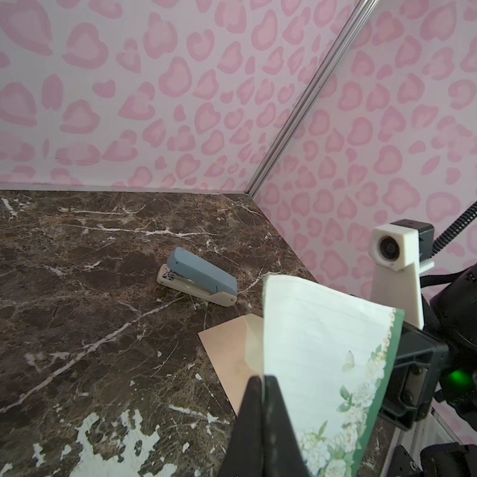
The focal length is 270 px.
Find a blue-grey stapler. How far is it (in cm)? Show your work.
Location: (187, 274)
Endpoints: (165, 263), (236, 290)
Span in the image = √((236 - 165)² + (290 - 263)²) = 76 px
Physical span ≈ 14.0 cm
Depth = focal length · physical span / span in the image = 270 · 14.0 / 76 = 49.7 cm
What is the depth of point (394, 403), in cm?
19.9
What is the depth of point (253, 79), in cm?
65.3
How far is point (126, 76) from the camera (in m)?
0.477
